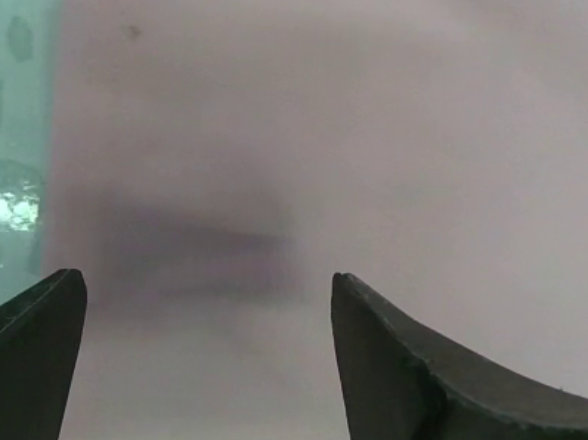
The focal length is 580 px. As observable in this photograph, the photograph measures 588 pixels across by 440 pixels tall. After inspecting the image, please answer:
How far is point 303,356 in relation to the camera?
190 mm

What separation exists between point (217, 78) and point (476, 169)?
0.279 feet

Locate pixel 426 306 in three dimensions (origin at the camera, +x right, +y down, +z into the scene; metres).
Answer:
(0.043, 0.028, 0.194)

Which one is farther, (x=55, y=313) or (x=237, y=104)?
(x=237, y=104)

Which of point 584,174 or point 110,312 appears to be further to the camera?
point 584,174

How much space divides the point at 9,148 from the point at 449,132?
0.13 metres

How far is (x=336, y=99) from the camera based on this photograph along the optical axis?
167mm

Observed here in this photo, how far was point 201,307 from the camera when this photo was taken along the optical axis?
0.18 m

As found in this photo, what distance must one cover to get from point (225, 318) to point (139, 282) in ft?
0.10

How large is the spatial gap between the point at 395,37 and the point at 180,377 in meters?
0.12

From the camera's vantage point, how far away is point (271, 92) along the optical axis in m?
0.16

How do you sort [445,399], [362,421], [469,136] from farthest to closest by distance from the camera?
[469,136] > [362,421] > [445,399]

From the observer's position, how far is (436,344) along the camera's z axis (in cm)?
9.9

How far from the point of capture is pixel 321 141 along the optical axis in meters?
0.17

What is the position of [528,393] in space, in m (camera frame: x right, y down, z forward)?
(0.030, 0.022, 0.079)

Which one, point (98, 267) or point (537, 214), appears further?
point (537, 214)

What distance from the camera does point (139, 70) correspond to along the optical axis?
152 millimetres

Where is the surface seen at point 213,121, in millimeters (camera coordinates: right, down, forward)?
(-23, -28, 161)

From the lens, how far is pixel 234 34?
15.5 cm

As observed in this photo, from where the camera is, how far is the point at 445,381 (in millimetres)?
83

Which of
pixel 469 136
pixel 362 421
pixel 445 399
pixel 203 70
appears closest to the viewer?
pixel 445 399

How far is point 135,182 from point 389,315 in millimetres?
84
